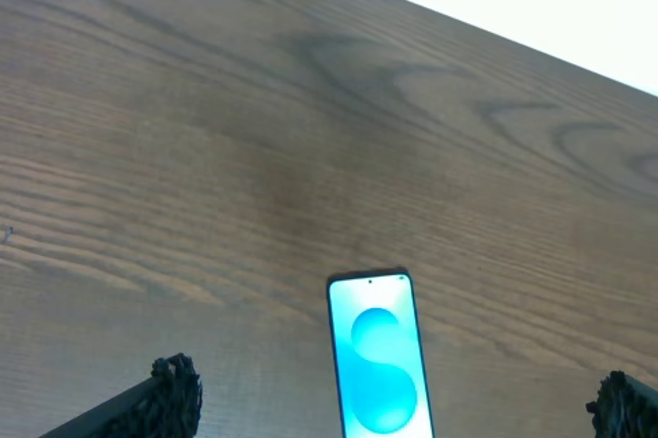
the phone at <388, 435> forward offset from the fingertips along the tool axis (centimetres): 18
